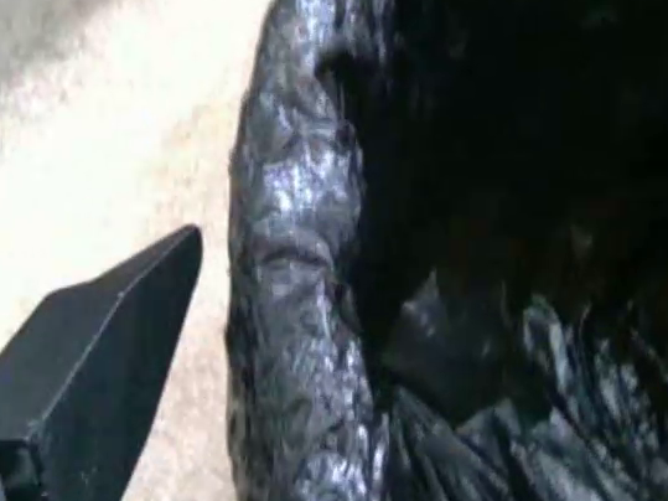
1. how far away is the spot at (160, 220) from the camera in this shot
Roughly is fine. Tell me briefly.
Around 384 mm.
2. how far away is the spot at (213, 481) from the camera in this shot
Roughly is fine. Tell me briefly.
Around 329 mm.
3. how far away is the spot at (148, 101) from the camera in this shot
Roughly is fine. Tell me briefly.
Around 411 mm.
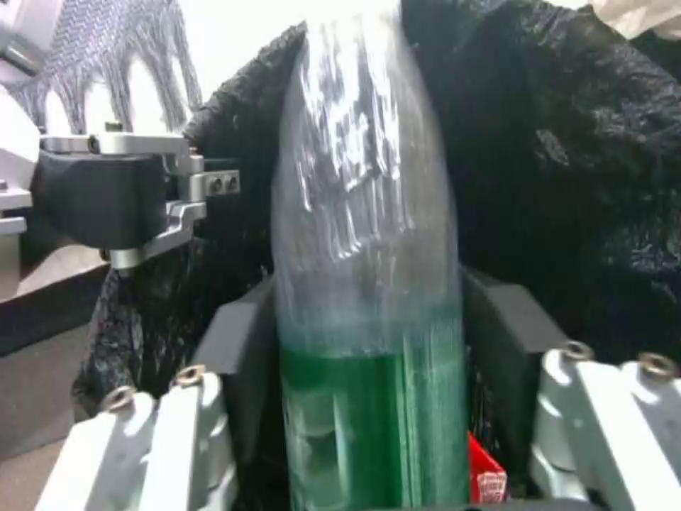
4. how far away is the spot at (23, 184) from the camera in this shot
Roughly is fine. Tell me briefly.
Around 125 mm.
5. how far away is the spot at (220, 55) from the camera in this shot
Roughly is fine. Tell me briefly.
Around 440 mm.
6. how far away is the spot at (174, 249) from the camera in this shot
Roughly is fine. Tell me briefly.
Around 173 mm.
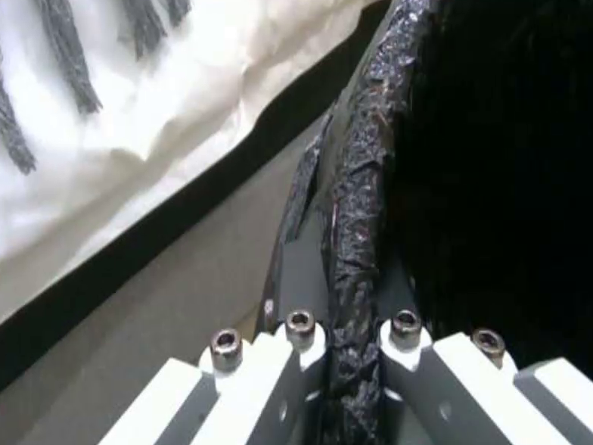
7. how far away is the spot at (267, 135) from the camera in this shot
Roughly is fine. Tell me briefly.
Around 527 mm.
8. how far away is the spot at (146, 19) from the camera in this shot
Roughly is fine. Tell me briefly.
Around 290 mm.
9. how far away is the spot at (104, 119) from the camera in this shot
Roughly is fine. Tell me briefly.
Around 279 mm.
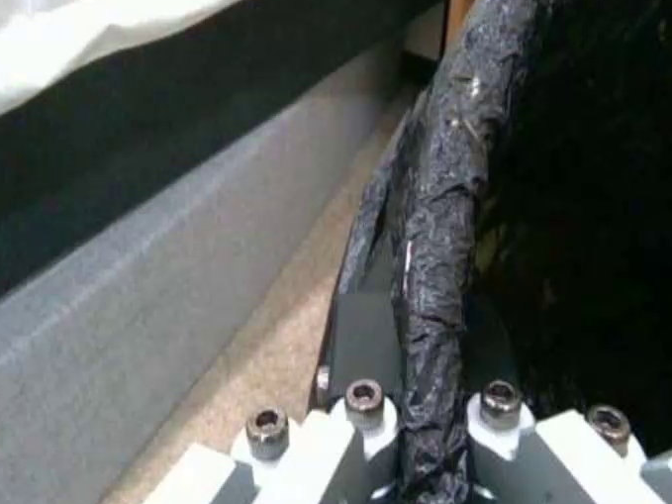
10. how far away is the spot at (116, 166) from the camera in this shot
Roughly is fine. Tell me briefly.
Around 410 mm.
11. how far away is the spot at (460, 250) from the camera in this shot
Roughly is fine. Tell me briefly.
Around 98 mm.
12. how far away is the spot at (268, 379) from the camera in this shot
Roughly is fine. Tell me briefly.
Around 568 mm.
